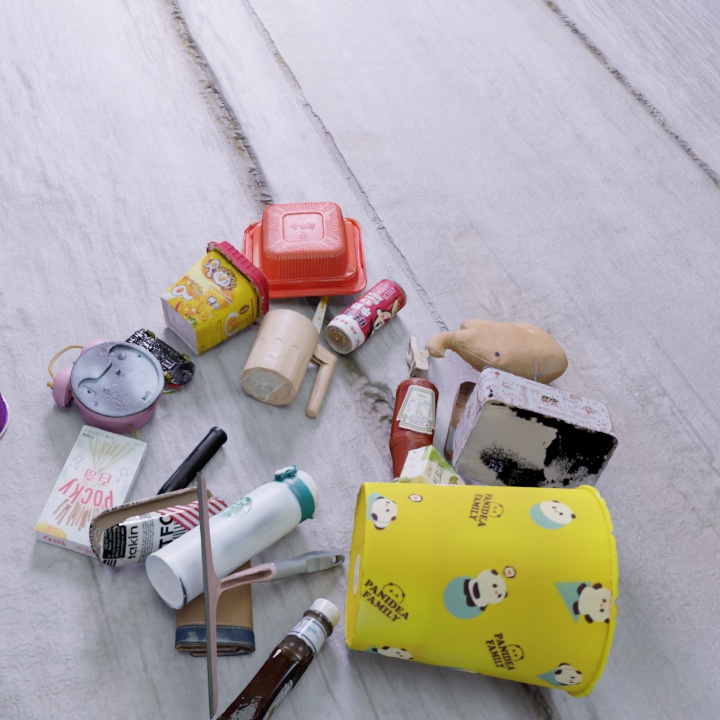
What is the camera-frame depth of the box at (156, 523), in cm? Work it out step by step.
Opposite edges: (89, 543), (226, 506)
Actual span across the view ≈ 16.6 cm
Span in pixels = √((226 − 89)² + (543 − 506)²) = 142 px
Focal length ≈ 920 px
Depth = focal length × actual span ÷ span in pixels = 920 × 16.6 ÷ 142 = 107.5 cm
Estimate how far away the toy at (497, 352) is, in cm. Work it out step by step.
Opposite edges: (430, 338), (567, 364)
Actual span across the view ≈ 19.3 cm
Span in pixels = √((567 − 430)² + (364 − 338)²) = 139 px
Depth = focal length × actual span ÷ span in pixels = 920 × 19.3 ÷ 139 = 127.7 cm
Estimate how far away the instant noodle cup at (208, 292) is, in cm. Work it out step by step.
Opposite edges: (252, 262), (179, 338)
Actual span across the view ≈ 14.6 cm
Span in pixels = √((252 − 179)² + (338 − 262)²) = 105 px
Depth = focal length × actual span ÷ span in pixels = 920 × 14.6 ÷ 105 = 127.9 cm
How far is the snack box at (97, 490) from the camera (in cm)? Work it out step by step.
Opposite edges: (119, 434), (64, 548)
Actual span across the view ≈ 15.2 cm
Span in pixels = √((119 − 64)² + (548 − 434)²) = 127 px
Depth = focal length × actual span ÷ span in pixels = 920 × 15.2 ÷ 127 = 110.1 cm
